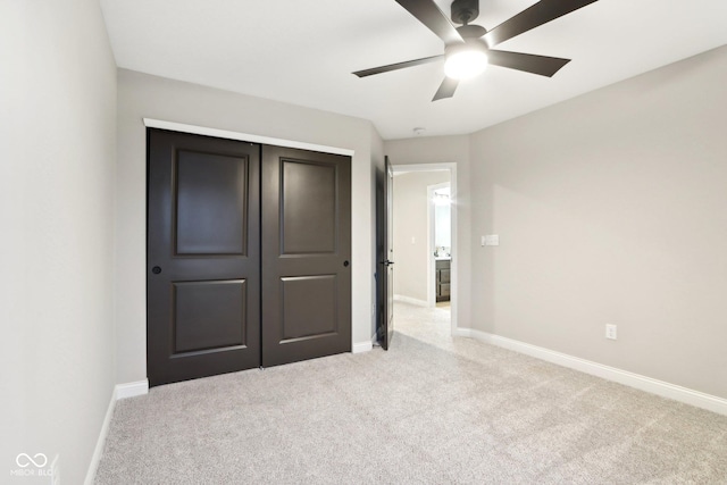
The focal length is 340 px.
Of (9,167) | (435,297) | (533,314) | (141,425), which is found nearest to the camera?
(9,167)

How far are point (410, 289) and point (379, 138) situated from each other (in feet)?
10.4

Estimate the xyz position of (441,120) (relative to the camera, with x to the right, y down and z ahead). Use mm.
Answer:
(837, -1307, 3668)

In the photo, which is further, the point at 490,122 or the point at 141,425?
the point at 490,122

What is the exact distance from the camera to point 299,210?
10.5 feet

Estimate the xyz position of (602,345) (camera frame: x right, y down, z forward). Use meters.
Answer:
(2.01, 0.87, 2.88)

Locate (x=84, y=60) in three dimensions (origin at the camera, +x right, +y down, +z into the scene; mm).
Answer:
(-1281, -835, 1567)

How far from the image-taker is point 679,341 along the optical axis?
245 cm

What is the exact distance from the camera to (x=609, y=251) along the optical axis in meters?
2.84

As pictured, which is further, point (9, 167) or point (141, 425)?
point (141, 425)

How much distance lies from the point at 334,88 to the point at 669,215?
108 inches

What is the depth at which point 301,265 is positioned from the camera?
10.6 feet

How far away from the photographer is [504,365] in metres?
3.12

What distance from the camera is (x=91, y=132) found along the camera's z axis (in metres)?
1.71

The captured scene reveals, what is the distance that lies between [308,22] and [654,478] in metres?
2.99

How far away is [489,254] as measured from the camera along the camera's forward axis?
3875 millimetres

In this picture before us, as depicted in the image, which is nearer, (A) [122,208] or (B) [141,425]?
(B) [141,425]

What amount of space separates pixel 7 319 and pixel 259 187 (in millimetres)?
2283

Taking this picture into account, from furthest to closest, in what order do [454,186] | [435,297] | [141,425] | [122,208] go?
[435,297]
[454,186]
[122,208]
[141,425]

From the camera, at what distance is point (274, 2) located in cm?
187

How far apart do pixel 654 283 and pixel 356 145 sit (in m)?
2.80

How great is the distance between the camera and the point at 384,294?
3.53 m

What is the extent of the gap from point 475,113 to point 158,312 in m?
3.37
